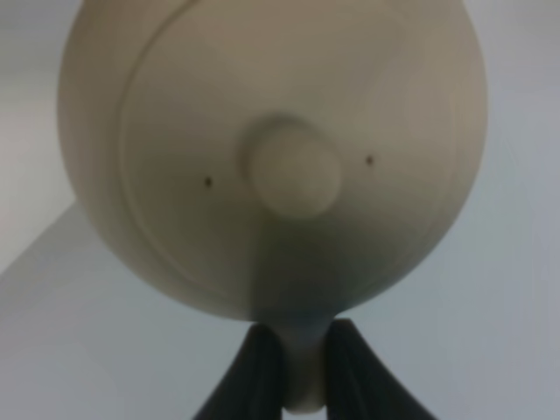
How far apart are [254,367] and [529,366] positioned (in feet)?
1.294

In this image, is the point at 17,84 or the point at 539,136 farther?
the point at 539,136

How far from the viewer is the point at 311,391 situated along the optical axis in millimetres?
110

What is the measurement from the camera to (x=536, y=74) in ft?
1.102

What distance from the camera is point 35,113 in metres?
0.254

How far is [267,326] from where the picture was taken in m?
0.113

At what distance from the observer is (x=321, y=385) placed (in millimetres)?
111

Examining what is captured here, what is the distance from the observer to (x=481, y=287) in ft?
1.333

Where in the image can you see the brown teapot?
(272, 158)

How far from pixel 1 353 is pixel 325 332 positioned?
375 millimetres

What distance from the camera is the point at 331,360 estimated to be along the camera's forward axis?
3.96 inches

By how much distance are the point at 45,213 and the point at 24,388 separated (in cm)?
14.7

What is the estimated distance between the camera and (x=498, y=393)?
17.11 inches

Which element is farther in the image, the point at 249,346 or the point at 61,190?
the point at 61,190

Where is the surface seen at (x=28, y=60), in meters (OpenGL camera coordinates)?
(-0.106, 0.063, -0.224)

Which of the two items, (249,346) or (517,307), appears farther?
(517,307)

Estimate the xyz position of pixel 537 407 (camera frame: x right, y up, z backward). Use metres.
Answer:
(0.206, -0.158, -0.434)

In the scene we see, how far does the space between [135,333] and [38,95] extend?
7.42 inches
